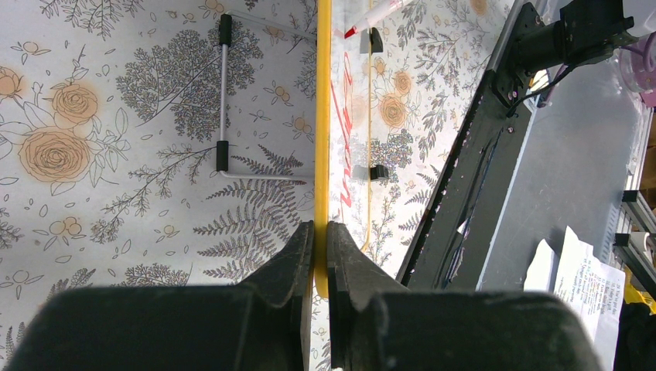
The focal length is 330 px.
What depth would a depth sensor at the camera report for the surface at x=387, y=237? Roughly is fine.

Around 39 cm

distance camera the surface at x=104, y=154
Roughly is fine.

Around 25 cm

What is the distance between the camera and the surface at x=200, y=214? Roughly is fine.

Around 28 cm

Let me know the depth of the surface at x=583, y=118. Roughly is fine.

Around 66 cm

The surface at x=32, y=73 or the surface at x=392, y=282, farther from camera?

The surface at x=32, y=73

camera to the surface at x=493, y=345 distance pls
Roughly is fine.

Around 3 cm

